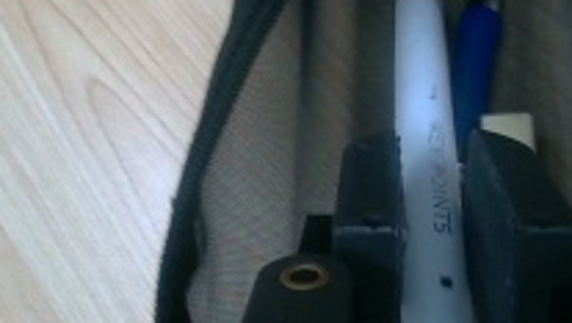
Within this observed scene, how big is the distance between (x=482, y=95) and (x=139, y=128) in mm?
101

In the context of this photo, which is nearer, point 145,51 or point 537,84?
point 537,84

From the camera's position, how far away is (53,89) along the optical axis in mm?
198

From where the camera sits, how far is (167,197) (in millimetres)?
180

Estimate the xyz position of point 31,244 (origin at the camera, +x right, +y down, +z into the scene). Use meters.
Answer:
(-0.074, 0.024, 0.188)

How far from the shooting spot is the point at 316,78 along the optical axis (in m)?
0.173

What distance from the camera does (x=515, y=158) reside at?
0.285 ft

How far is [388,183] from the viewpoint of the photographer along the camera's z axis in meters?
0.084

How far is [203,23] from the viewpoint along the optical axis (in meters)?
0.189

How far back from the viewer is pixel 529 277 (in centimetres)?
7.1

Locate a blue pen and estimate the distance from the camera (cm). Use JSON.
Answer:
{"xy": [476, 59], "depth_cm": 15.4}

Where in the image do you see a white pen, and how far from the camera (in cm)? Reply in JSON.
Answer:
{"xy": [424, 75], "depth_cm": 13.4}

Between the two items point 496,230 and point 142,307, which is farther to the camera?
point 142,307

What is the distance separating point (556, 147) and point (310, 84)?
0.232 feet

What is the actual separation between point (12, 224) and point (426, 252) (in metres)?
0.143

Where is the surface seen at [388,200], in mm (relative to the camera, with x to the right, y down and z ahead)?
(14, 5, 80)

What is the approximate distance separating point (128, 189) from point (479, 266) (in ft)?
0.405

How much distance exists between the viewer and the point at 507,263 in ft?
0.238

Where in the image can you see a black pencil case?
(205, 169)

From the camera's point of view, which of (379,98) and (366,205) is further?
(379,98)
